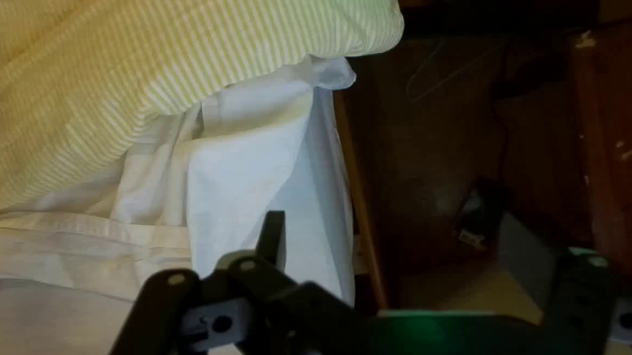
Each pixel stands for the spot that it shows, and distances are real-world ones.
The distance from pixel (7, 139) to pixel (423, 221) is 101.5 cm.
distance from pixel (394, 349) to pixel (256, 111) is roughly 32.6 cm
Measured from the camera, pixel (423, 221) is 117.8 cm away.
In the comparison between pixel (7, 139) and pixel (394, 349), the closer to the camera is pixel (394, 349).
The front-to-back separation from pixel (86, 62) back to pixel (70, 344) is 10.2 cm.
